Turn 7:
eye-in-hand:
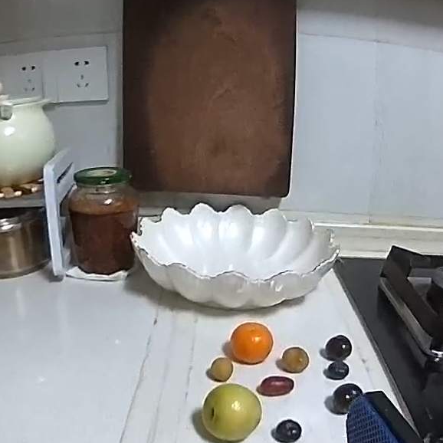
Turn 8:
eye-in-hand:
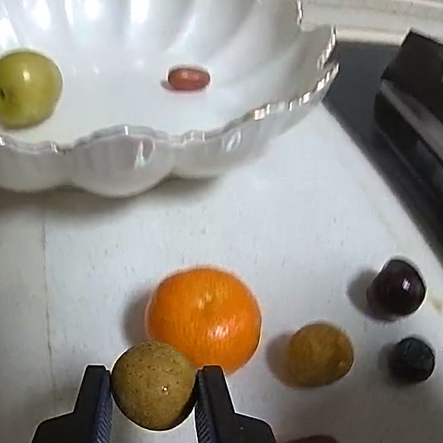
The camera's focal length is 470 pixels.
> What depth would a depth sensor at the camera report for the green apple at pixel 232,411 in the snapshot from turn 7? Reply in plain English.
Relative to the camera, the green apple at pixel 232,411 in the snapshot from turn 7 sits at a depth of 361mm.
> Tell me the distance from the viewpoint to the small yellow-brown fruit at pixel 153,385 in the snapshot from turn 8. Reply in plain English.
The range from the camera to the small yellow-brown fruit at pixel 153,385 in the snapshot from turn 8 is 112mm.
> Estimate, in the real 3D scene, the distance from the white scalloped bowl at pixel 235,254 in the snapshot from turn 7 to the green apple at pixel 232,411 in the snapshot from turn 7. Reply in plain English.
Between the white scalloped bowl at pixel 235,254 in the snapshot from turn 7 and the green apple at pixel 232,411 in the snapshot from turn 7, the distance is 403mm.
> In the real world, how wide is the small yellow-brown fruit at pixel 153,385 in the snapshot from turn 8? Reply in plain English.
The small yellow-brown fruit at pixel 153,385 in the snapshot from turn 8 has a width of 21mm.
